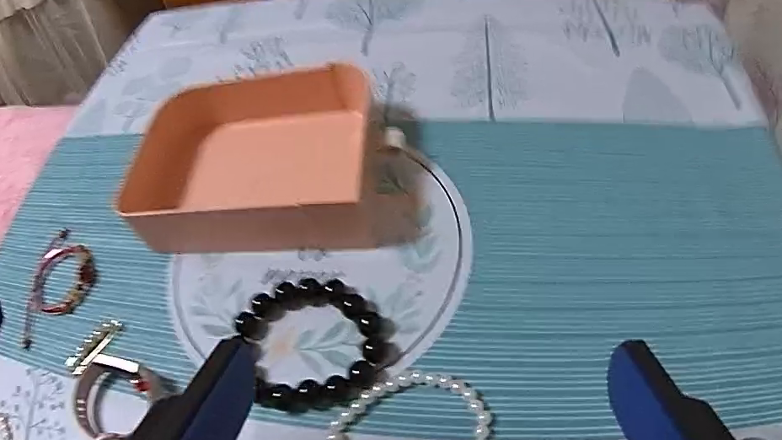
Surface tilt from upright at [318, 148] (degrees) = 88 deg
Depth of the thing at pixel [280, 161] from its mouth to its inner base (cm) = 4.4 cm
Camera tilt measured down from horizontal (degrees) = 53 deg
